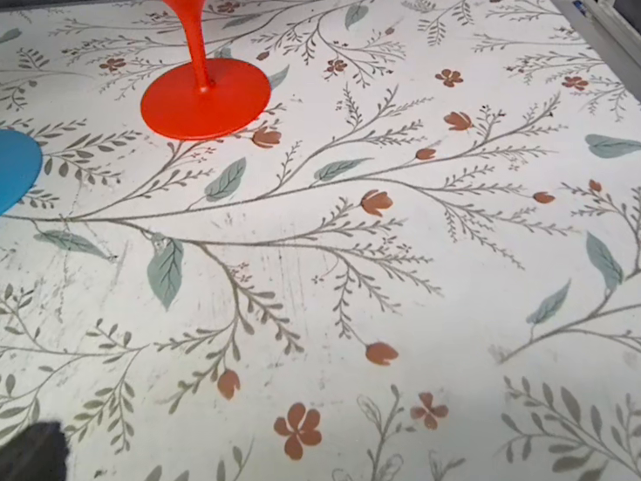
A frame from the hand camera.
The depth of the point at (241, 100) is 33.5 cm.
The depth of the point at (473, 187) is 28.5 cm.
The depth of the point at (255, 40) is 38.1 cm.
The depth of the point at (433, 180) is 29.0 cm.
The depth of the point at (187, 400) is 22.9 cm.
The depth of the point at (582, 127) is 30.9 cm.
